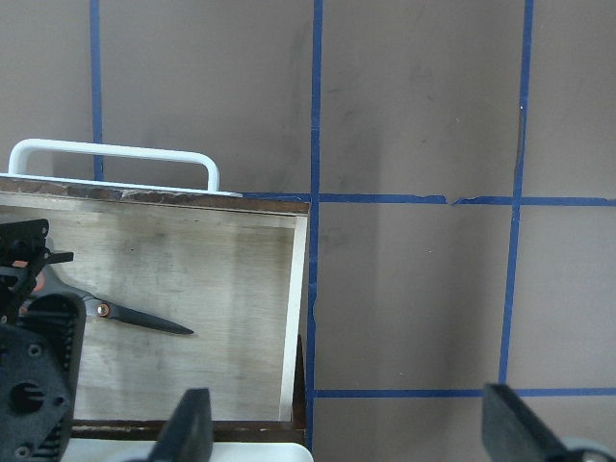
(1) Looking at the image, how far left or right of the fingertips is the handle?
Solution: Left: 24.3 centimetres
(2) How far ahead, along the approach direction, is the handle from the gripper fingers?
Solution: About 20.9 centimetres
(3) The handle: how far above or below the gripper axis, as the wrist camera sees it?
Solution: Up: 10.6 centimetres
